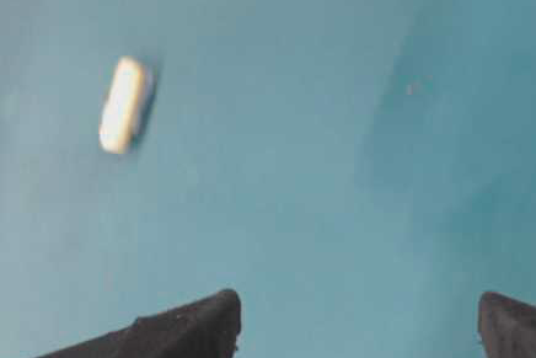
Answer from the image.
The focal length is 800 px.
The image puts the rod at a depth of 21.7 cm.
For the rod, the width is 1.3 cm.
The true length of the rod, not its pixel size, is 2.6 cm.
